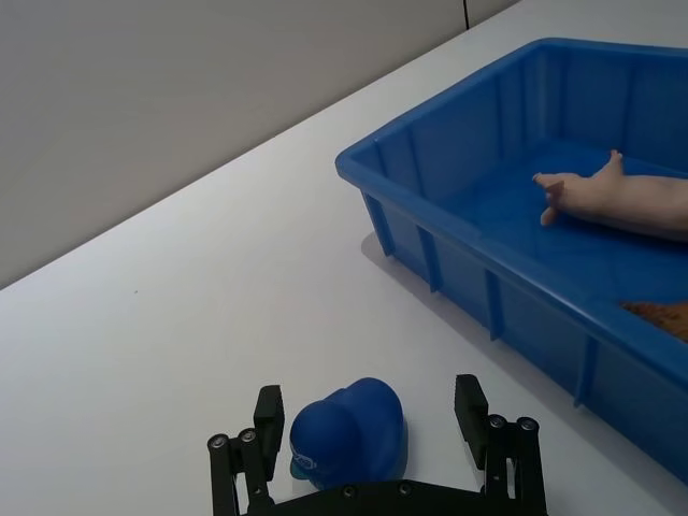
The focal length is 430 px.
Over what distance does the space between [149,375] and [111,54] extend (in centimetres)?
28.9

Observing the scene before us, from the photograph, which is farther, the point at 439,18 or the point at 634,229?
the point at 439,18

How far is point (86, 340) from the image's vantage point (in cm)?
29.9

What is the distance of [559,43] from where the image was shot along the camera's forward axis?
10.55 inches

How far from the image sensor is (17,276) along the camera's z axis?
15.85 inches

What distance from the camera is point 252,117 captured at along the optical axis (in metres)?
0.463

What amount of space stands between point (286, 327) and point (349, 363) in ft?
0.171

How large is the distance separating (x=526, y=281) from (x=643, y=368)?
40mm

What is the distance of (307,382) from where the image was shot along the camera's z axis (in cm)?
22.7

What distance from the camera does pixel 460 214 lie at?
274mm

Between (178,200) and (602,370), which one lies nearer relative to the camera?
(602,370)

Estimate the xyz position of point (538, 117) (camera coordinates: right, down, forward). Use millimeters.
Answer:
(138, -96, 303)

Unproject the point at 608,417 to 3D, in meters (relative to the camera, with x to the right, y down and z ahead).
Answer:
(0.103, 0.065, 0.165)

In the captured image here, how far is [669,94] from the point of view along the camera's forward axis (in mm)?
227

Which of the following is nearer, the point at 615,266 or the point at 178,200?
the point at 615,266

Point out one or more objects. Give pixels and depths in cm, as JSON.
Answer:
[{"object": "small cap-shaped toy", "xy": [349, 429], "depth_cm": 15.1}]

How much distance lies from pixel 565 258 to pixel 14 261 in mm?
465

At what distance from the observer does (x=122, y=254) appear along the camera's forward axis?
37.1 centimetres
